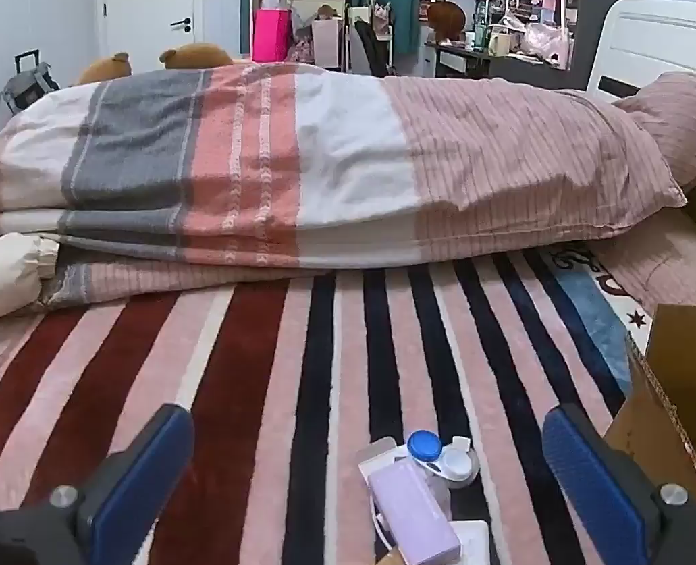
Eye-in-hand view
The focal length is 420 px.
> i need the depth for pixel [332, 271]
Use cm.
It's roughly 59.1cm from the lens.
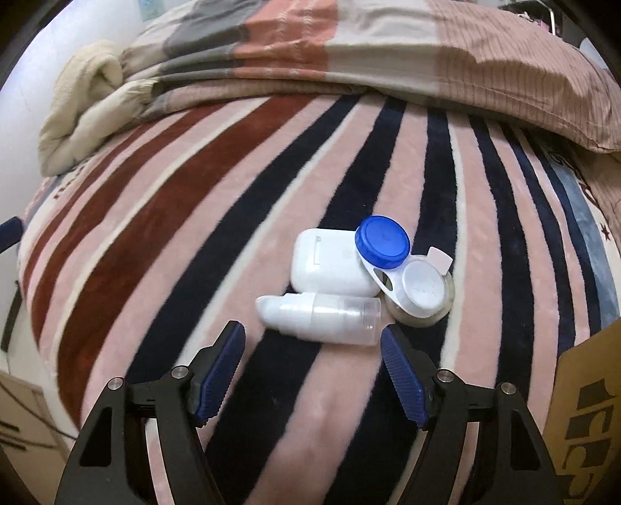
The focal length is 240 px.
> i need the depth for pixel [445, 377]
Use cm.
It's roughly 6.9cm from the lens.
